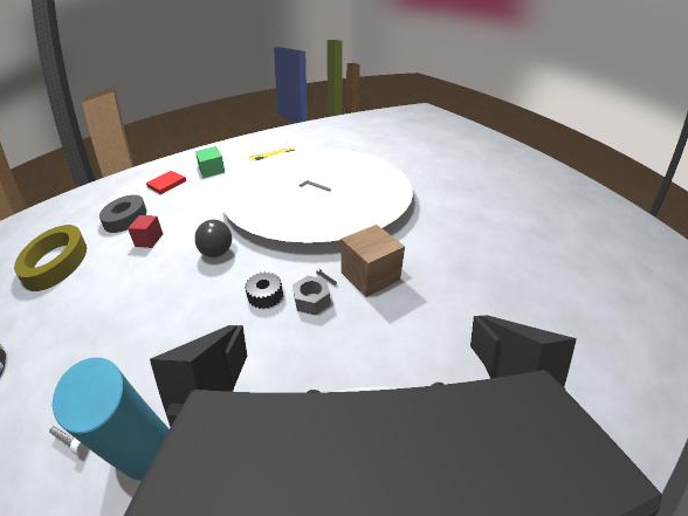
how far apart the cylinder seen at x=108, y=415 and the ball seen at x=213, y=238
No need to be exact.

Roughly 23 cm.

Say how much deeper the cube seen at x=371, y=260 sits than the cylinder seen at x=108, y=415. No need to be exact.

Roughly 17 cm.

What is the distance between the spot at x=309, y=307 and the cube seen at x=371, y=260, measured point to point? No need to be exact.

Roughly 7 cm.

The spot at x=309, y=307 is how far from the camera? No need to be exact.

Roughly 32 cm.

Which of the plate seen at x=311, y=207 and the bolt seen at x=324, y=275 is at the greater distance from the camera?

The plate.

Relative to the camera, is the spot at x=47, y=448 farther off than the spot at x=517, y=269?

No.

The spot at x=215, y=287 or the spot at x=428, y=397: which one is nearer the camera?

The spot at x=428, y=397.

